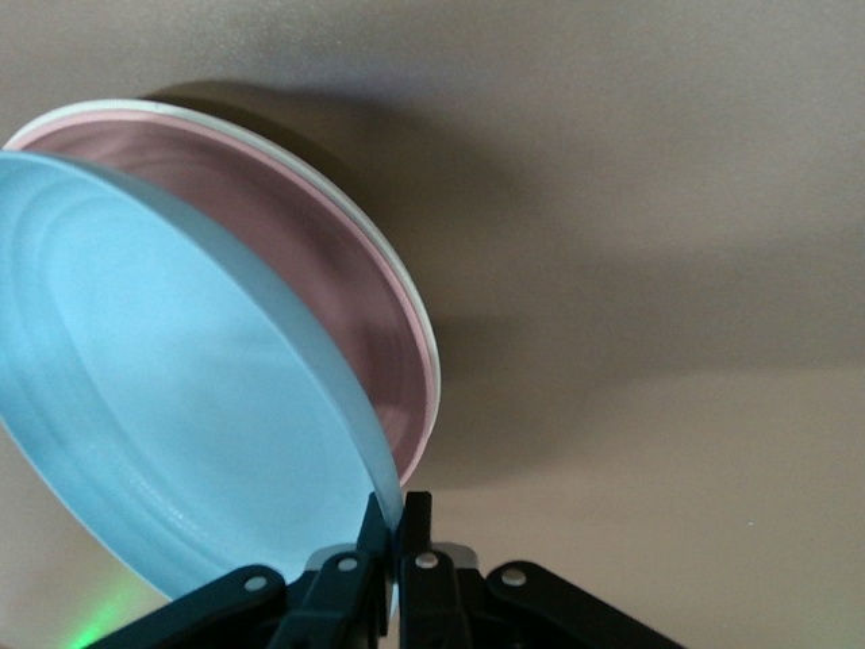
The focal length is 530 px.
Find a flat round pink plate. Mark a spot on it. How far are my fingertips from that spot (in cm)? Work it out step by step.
Where the fingertips would meet: at (401, 517), depth ≈ 16.4 cm
Flat round pink plate: at (345, 290), depth ≈ 18.3 cm
Ahead = object depth - fingertip depth = 18.3 - 16.4 = 1.9 cm
Right of the fingertips ≈ -2.1 cm
Down from the fingertips ≈ -7.3 cm
Straight-line distance = √(ahead² + right² + down²) = √(1.9² + (-2.1)² + (-7.3)²) = 7.8 cm
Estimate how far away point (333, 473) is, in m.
0.167
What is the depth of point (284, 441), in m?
0.170
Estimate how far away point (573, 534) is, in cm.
27.7
